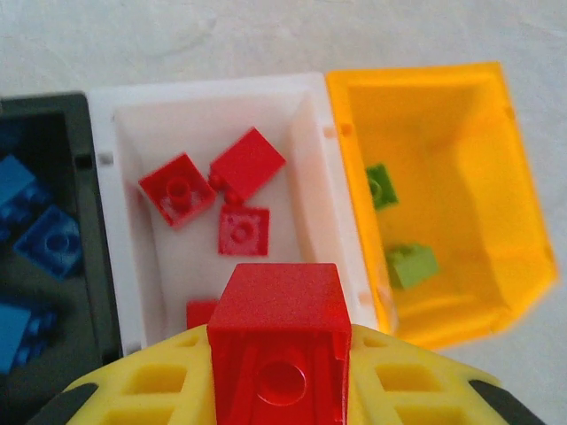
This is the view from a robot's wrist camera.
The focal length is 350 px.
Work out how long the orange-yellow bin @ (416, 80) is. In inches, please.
Probably 7 in.
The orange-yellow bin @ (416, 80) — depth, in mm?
203 mm.
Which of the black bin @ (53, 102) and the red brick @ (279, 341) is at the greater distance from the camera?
The black bin is the farther one.
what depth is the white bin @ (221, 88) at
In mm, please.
Around 177 mm.
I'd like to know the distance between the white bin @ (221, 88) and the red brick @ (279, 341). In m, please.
I'd say 0.14 m.
